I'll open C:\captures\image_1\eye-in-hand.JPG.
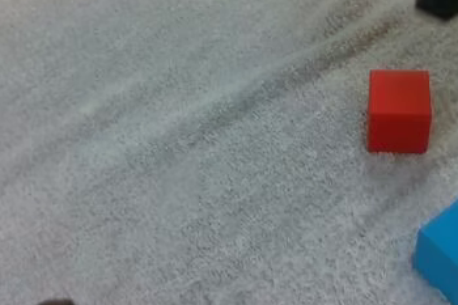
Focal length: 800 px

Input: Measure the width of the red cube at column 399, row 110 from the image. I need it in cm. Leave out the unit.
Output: 4.2
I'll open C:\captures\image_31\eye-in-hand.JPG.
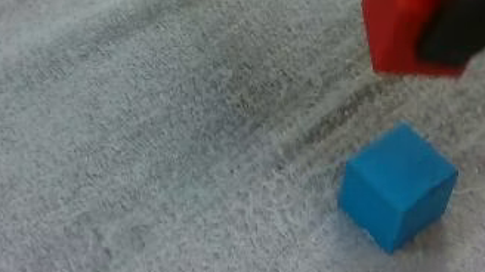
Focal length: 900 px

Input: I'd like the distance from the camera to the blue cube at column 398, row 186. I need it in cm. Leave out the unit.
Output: 44.6
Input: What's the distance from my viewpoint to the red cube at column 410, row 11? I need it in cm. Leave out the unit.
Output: 35.7
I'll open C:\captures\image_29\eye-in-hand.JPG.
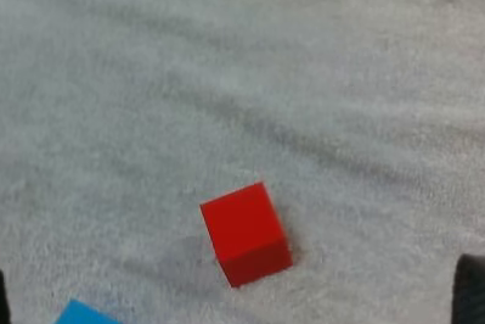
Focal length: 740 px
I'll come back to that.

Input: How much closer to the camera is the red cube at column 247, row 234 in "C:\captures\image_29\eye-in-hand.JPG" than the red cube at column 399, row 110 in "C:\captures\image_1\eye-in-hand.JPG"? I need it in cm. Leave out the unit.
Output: 12.1
